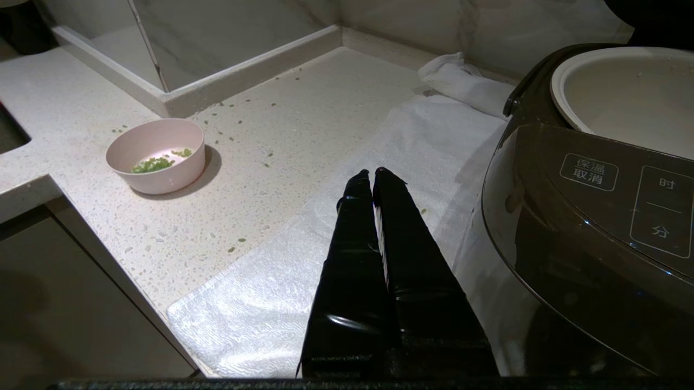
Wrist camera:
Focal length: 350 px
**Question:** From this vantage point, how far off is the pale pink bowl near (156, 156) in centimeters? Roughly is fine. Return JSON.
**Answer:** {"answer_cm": 50}

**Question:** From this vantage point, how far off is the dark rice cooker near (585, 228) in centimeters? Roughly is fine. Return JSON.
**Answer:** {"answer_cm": 14}

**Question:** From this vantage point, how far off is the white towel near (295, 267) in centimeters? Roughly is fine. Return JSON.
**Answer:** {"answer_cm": 36}

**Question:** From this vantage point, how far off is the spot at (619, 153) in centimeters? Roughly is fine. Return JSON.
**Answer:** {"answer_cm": 16}

